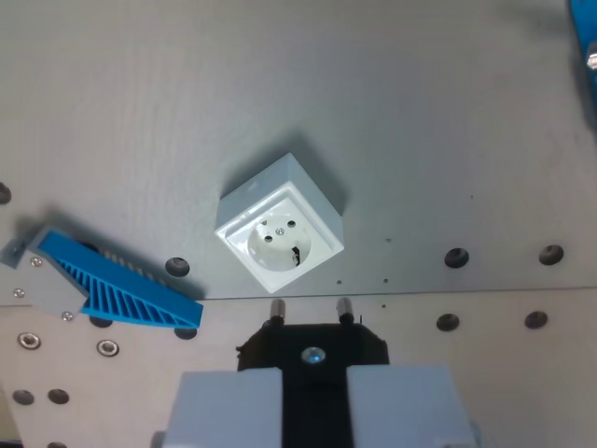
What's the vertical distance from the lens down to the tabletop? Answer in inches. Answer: Approx. 14 inches.
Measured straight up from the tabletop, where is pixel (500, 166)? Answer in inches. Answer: Approx. 0 inches.
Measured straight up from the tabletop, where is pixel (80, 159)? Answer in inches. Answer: Approx. 0 inches.
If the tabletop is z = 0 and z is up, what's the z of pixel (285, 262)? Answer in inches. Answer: Approx. 2 inches.
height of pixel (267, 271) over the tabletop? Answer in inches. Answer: Approx. 2 inches.
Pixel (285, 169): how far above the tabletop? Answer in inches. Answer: Approx. 1 inch.
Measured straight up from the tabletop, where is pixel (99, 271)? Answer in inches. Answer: Approx. 1 inch.
